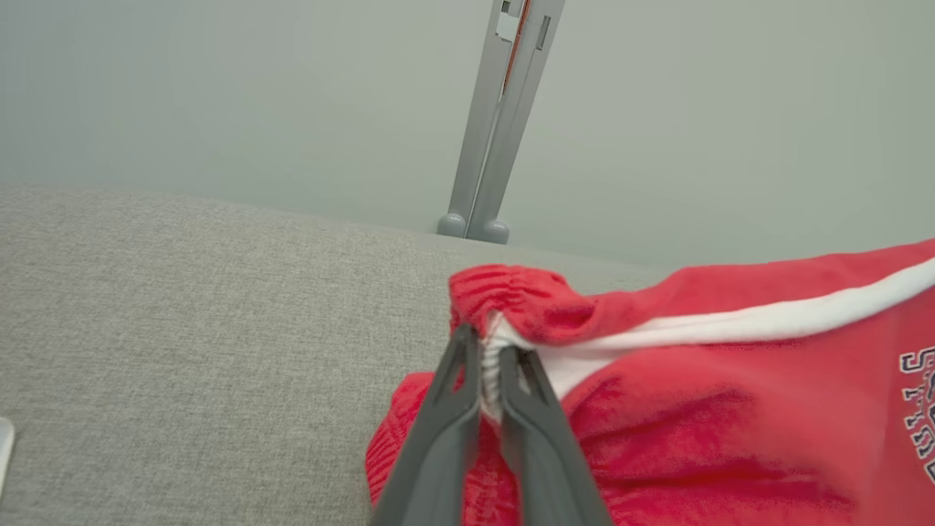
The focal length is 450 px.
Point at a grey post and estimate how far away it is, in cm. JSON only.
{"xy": [499, 120], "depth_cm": 56.3}
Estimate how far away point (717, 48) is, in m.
0.529
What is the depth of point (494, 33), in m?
0.501
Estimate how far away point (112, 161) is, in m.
0.542
